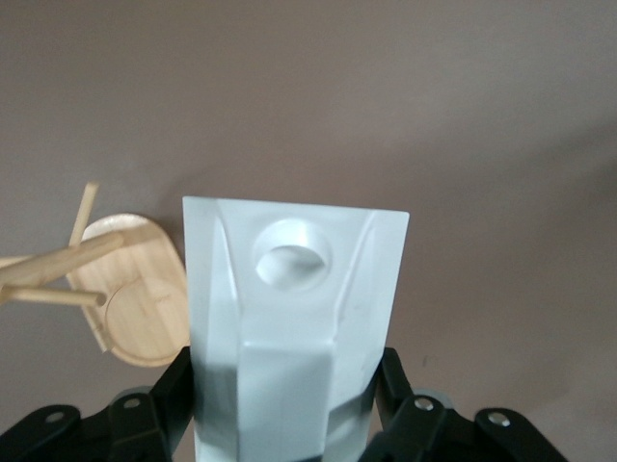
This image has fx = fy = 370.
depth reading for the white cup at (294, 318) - 10.9 cm
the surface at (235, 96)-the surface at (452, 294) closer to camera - the surface at (235, 96)
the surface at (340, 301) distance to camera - 11.4 cm
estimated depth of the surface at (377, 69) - 53.0 cm
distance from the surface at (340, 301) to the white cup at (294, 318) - 1.5 cm
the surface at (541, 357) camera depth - 63.6 cm
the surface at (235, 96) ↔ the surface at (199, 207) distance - 43.5 cm
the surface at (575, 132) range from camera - 59.1 cm
